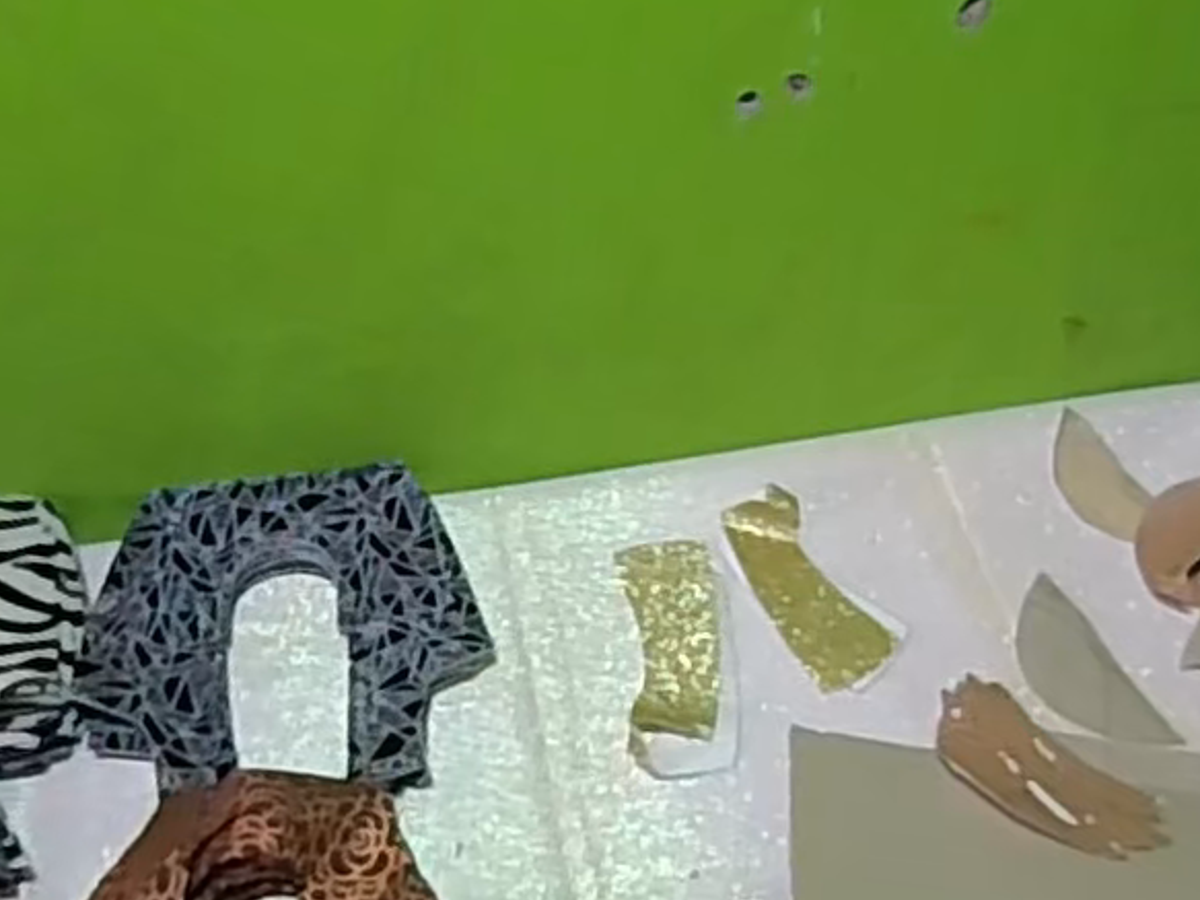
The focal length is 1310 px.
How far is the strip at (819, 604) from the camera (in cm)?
73.3
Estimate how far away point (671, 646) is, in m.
0.703
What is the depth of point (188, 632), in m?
0.671
